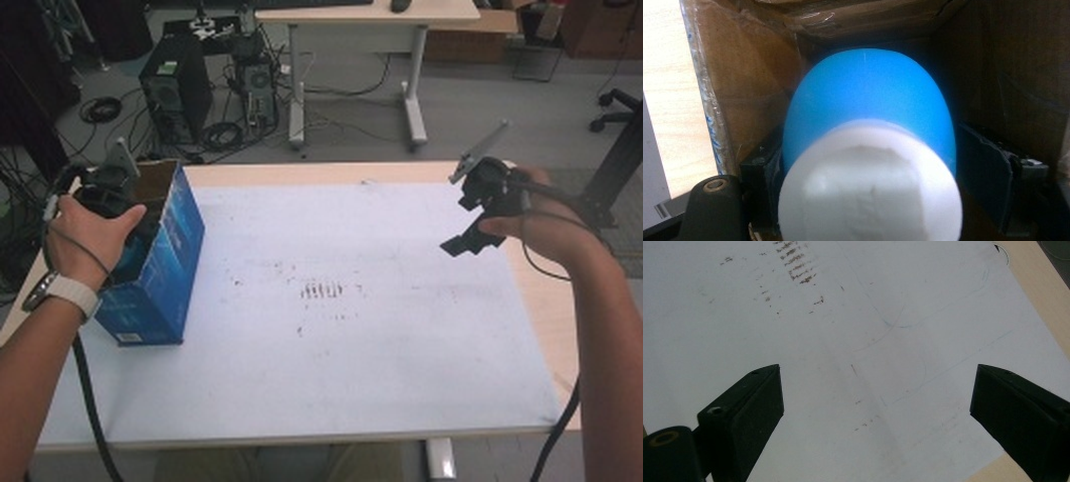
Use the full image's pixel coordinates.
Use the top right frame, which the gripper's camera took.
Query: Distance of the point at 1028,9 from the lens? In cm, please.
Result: 7.9
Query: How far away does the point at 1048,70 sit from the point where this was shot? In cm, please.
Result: 7.3
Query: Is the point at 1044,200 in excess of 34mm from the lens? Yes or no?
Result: yes
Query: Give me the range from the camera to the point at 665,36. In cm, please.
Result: 24.7
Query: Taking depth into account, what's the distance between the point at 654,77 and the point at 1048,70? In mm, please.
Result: 345
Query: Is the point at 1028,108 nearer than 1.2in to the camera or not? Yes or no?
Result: no
